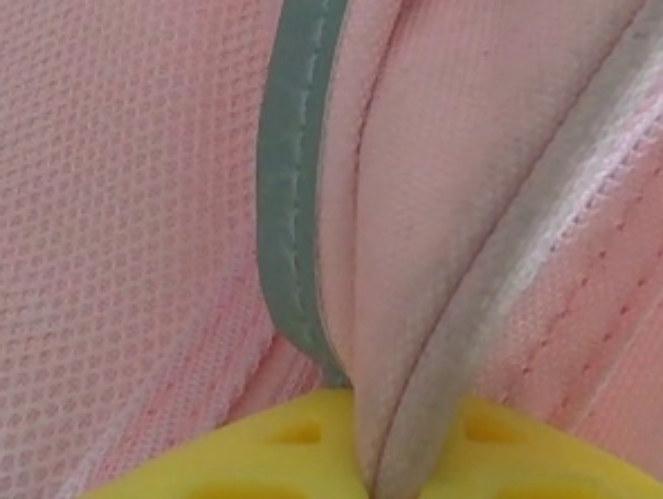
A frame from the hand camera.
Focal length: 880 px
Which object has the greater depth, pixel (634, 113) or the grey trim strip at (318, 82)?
The grey trim strip at (318, 82).
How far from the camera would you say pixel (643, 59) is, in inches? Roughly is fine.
3 in.
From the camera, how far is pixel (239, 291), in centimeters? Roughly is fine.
14 cm.
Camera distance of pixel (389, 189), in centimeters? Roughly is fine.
9 cm.
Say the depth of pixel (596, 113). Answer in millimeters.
81 mm.
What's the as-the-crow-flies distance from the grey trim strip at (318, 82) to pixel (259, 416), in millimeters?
39 mm.
